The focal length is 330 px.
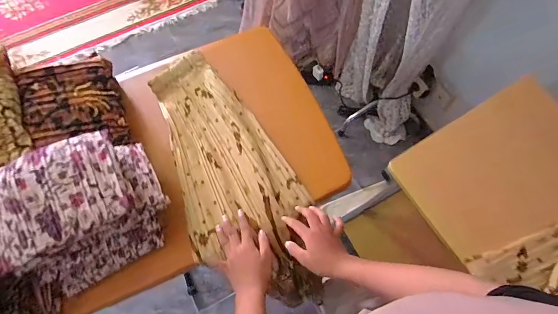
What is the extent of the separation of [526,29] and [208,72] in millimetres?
735

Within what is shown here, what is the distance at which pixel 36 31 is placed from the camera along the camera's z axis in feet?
6.054

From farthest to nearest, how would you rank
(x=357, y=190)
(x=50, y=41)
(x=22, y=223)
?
1. (x=50, y=41)
2. (x=357, y=190)
3. (x=22, y=223)

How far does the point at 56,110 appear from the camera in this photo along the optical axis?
0.642m

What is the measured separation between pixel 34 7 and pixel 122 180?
1.966 m

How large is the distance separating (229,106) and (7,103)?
40.2 centimetres

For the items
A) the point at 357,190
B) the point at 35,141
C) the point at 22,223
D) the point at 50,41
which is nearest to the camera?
the point at 22,223

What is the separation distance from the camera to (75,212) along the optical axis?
1.652 ft

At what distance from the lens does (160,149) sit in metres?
0.812

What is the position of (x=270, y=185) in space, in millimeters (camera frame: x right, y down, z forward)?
(-16, 56, 650)

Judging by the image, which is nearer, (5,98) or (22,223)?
(22,223)

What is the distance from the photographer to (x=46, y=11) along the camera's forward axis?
6.205ft

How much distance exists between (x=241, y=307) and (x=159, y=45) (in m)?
1.523

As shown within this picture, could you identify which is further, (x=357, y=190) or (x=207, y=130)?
(x=357, y=190)

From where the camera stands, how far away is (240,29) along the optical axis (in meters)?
1.648

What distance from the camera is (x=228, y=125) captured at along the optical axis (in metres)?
0.703

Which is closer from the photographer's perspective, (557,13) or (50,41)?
(557,13)

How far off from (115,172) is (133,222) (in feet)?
0.304

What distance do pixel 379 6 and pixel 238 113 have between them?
1.842 feet

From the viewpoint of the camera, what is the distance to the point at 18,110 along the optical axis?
2.053 feet

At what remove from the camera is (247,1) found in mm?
1476

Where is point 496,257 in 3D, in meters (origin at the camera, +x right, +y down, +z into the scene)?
(0.388, 0.180, 0.577)

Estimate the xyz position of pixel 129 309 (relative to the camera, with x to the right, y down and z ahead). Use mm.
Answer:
(-575, 586, 1275)
